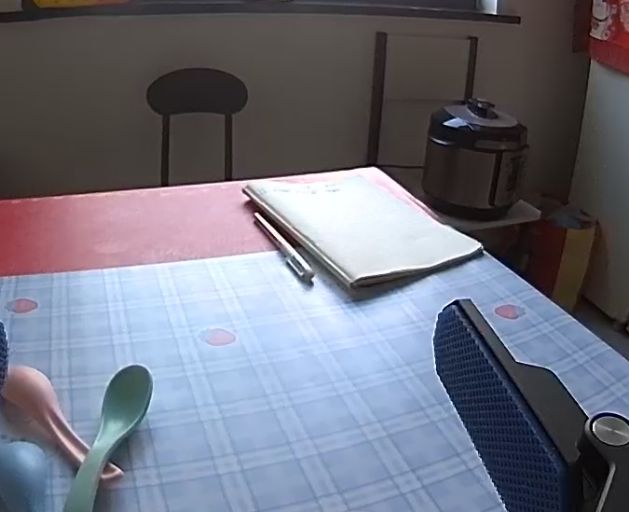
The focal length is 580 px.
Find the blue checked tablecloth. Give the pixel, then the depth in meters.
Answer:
[319,438], 0.379 meters

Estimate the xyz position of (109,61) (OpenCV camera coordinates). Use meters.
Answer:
(-0.493, -0.469, 1.277)

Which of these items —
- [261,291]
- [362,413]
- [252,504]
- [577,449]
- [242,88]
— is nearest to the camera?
[577,449]

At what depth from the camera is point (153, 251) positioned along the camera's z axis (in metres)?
0.591

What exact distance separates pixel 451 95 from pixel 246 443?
155.3 cm

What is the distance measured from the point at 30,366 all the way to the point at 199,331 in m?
0.143

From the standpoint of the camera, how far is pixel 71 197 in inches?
27.31

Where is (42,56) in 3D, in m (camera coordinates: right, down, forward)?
(-0.645, -0.468, 1.206)

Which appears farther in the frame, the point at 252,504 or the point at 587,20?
the point at 587,20

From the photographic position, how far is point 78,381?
0.400m

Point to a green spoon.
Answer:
(106, 452)

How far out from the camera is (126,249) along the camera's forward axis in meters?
0.590

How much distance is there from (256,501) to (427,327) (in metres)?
0.235

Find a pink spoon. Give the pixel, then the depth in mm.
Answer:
(48,415), 346 mm

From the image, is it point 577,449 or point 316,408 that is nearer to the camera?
point 577,449

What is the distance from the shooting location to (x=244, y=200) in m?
0.726

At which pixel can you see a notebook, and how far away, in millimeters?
(361, 233), 642 millimeters

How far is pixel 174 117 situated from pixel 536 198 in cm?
129.8

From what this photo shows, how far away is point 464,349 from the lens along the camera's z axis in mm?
106

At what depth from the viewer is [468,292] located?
1.831 ft

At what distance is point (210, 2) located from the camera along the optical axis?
4.313 ft
